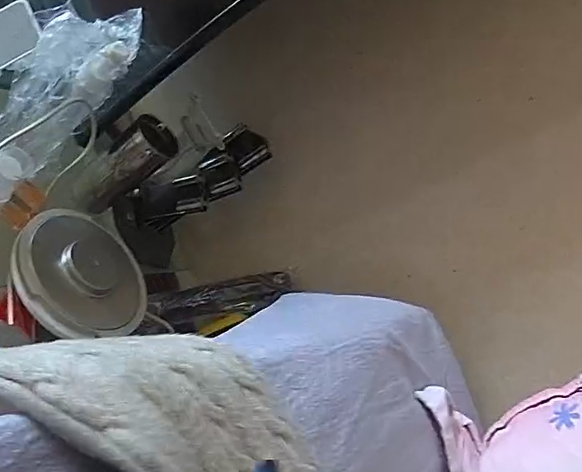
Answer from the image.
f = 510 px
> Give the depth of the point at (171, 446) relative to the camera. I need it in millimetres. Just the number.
123
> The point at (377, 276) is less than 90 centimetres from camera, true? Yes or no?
Yes.
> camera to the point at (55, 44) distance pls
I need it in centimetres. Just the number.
38.4
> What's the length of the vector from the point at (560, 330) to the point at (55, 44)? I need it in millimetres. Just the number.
514
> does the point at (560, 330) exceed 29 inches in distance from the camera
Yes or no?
No.
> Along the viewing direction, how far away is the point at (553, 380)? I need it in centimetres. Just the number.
43.0
